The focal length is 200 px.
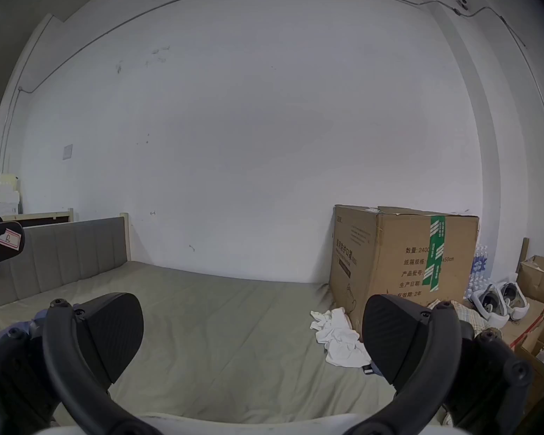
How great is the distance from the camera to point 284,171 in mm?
1191

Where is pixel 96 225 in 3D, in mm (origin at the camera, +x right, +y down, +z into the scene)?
(-1149, 77, 969)

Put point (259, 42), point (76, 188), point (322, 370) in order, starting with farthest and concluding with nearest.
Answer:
point (76, 188) > point (259, 42) > point (322, 370)

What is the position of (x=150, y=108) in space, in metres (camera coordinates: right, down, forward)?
(-0.948, -0.855, 1.213)

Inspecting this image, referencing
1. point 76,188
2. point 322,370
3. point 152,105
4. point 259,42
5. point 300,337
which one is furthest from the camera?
point 76,188

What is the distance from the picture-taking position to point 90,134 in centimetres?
126.9

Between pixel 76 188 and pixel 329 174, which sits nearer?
pixel 329 174

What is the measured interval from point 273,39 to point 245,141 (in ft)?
2.865

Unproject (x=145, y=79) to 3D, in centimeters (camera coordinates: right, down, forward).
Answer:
(-107.2, -118.1, 118.9)

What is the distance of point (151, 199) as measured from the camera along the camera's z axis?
4.187ft

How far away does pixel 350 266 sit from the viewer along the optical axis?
0.830 meters

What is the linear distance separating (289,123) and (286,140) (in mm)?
118

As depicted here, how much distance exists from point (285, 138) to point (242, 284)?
0.933 meters

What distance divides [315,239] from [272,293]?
0.416 metres

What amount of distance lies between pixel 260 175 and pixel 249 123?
35.0 centimetres

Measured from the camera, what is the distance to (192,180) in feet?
4.070

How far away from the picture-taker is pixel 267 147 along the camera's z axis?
1184 millimetres

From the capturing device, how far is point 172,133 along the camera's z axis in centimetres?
122.0

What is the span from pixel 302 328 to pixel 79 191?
2.229m

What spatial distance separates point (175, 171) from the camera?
1.243m

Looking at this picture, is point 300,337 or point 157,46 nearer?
point 300,337

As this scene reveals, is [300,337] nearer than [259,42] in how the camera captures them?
Yes

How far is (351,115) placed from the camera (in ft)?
3.661
